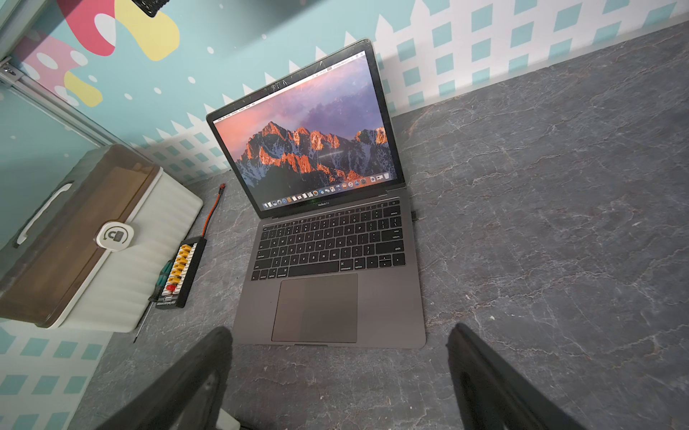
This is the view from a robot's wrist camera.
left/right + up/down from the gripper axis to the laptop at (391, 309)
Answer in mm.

right: 66, down: 158

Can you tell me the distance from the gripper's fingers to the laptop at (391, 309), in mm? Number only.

235

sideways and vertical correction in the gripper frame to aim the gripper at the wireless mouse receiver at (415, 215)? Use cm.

right: 11.2, down: 8.3

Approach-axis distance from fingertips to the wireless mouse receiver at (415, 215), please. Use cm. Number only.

26.0

